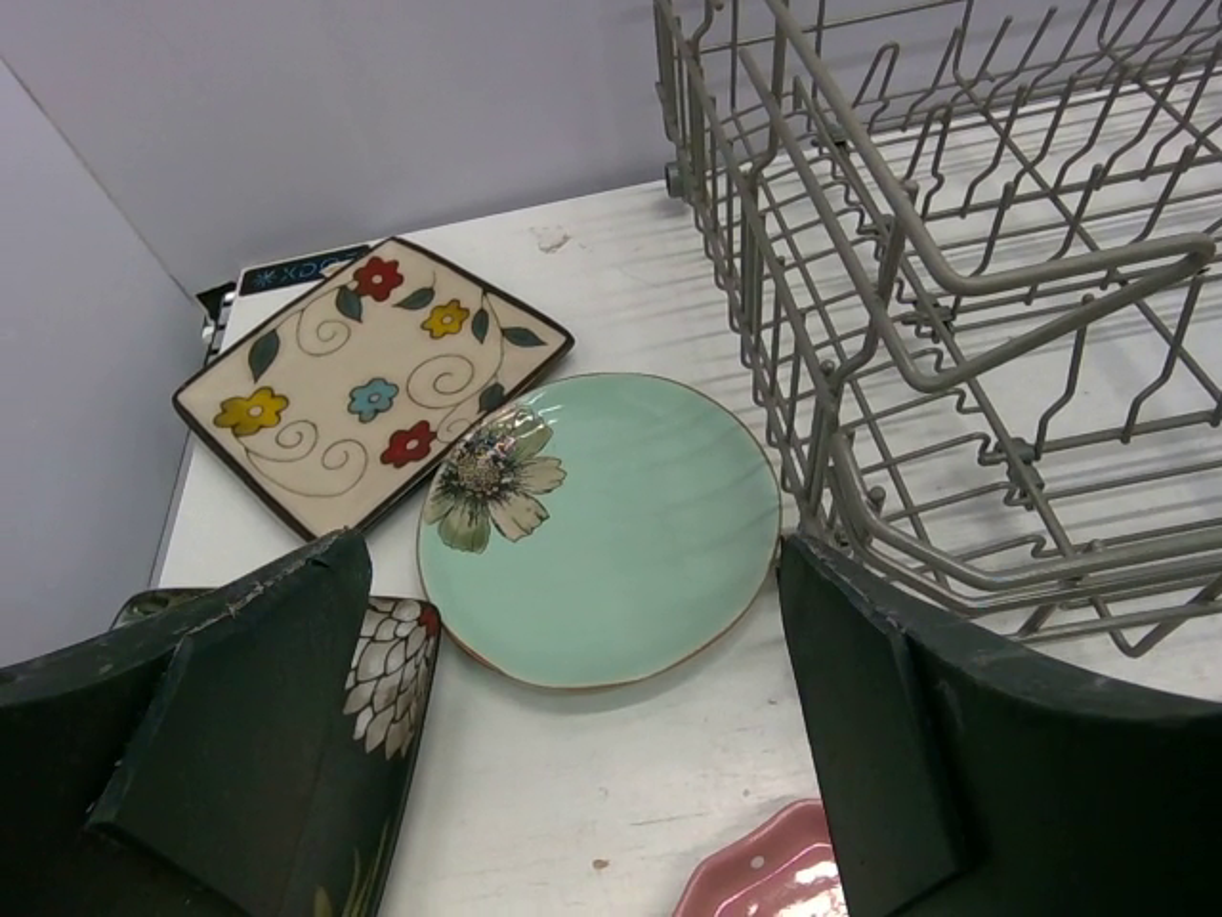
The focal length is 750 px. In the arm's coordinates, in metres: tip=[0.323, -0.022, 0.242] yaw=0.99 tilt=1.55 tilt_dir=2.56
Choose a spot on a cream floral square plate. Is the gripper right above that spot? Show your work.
Cream floral square plate: pixel (346, 396)
Where the gripper would land: (658, 826)
Offset right in the picture ≈ -0.200 m
Offset up in the picture ≈ 0.273 m
Picture right, in the arm's axes = (cos(yaw), sin(yaw)) = (cos(0.99), sin(0.99)) = (0.549, 0.836)
Picture up, in the arm's axes = (-sin(yaw), cos(yaw)) = (-0.836, 0.549)
Move = offset right × picture right + offset up × picture up = -0.200 × (0.549, 0.836) + 0.273 × (-0.836, 0.549) = (-0.338, -0.017) m
New position = tip + move = (0.323, -0.022) + (-0.338, -0.017) = (-0.015, -0.039) m
Length of the move = √((-0.338)² + (-0.017)²) = 0.338 m
Lined up (within 0.02 m)? 0.338 ≥ 0.02, so no
